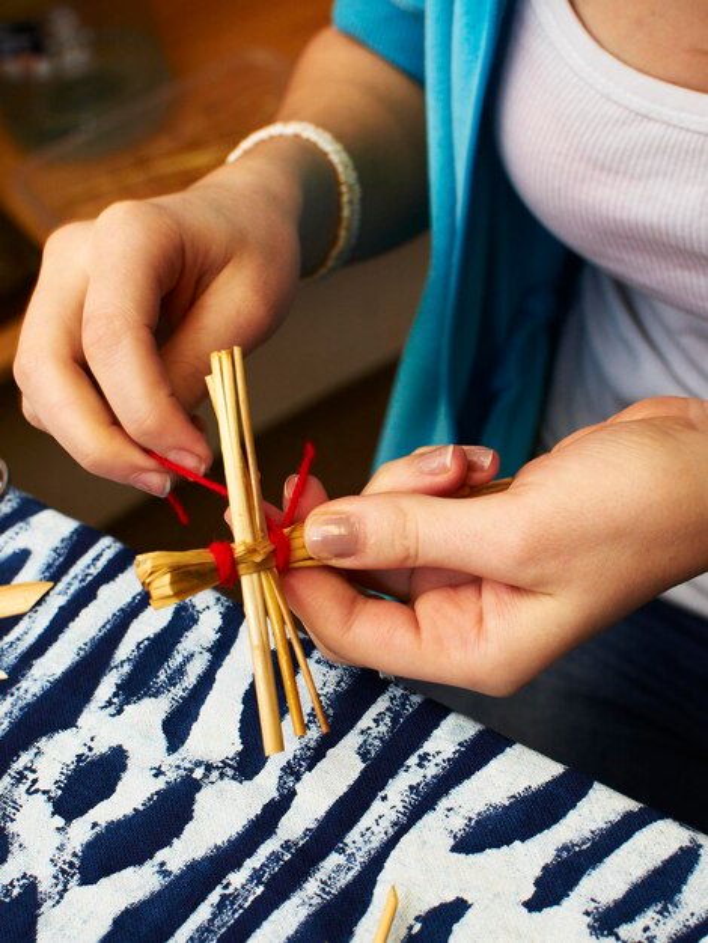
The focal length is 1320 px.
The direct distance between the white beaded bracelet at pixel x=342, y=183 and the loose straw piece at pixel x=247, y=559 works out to 16cm.
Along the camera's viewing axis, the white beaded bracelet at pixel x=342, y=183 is 43cm out.
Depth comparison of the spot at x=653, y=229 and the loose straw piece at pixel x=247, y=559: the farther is the spot at x=653, y=229.
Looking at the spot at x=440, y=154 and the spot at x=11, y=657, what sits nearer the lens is the spot at x=11, y=657.
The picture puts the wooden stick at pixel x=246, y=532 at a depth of 34cm.
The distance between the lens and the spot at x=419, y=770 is 32cm.
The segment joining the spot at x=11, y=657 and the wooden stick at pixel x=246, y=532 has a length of 7cm.
